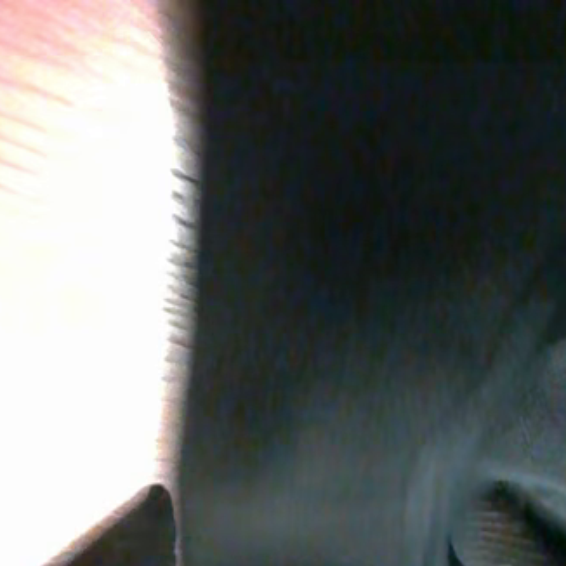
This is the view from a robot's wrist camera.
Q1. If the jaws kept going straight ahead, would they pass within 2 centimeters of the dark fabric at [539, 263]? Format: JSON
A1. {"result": false}

